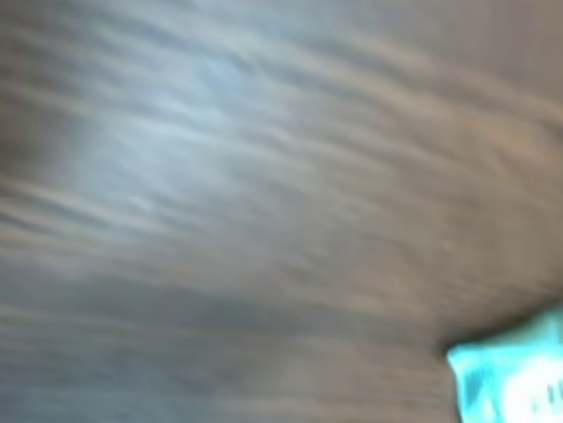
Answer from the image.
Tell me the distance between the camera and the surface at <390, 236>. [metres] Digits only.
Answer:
0.175
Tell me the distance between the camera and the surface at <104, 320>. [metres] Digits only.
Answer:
0.152
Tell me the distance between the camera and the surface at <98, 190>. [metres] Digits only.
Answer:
0.147
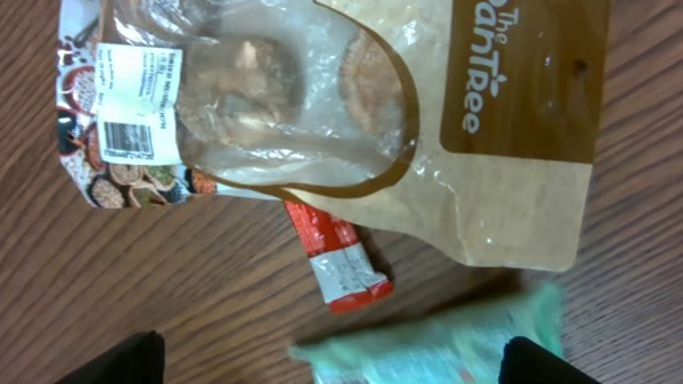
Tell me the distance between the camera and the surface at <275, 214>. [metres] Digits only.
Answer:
0.212
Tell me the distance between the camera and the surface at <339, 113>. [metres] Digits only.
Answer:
0.168
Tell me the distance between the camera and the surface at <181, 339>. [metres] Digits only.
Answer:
0.241
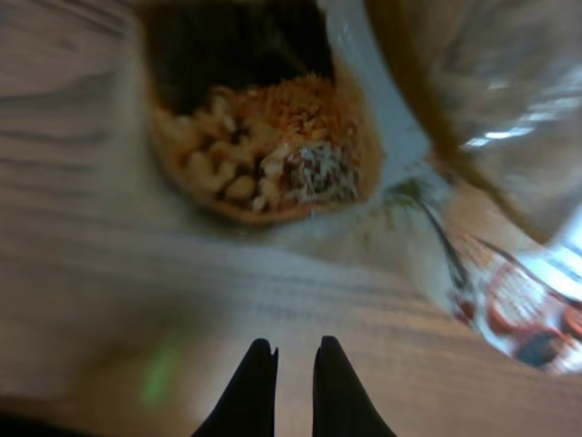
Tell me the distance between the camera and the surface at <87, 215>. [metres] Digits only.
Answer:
0.116
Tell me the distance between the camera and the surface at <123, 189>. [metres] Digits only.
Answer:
0.109
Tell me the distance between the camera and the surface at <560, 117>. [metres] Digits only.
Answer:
0.090
